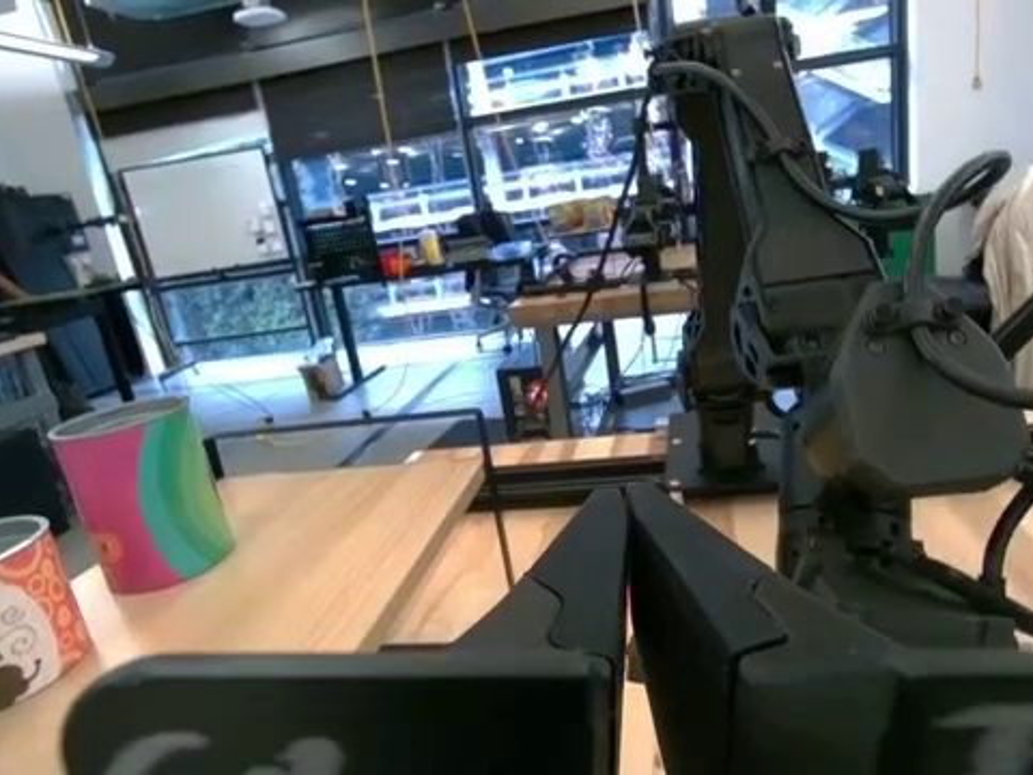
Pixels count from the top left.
[request] Need the green-and-pink can at <130, 451>'s length. Give it in inches.
[reply] 3.7 inches
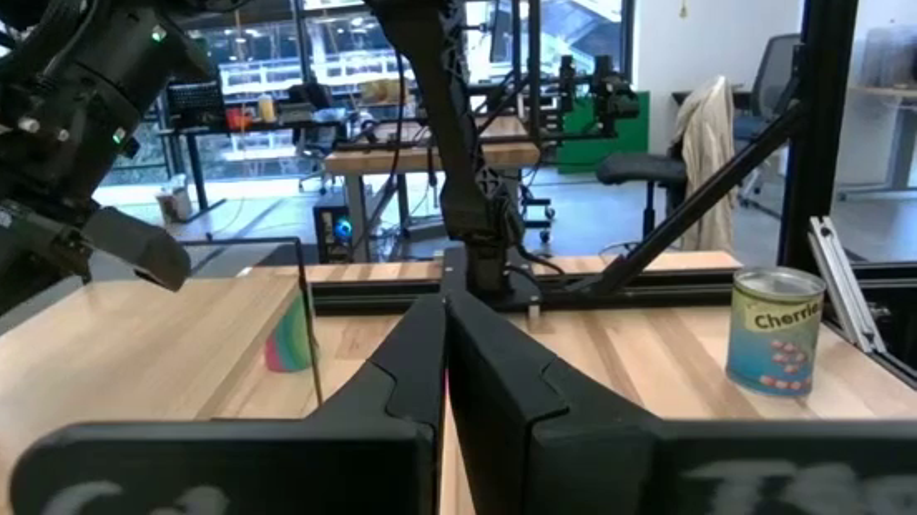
[request] Need the blue-topped can's length. Give it in inches.
[reply] 4.4 inches
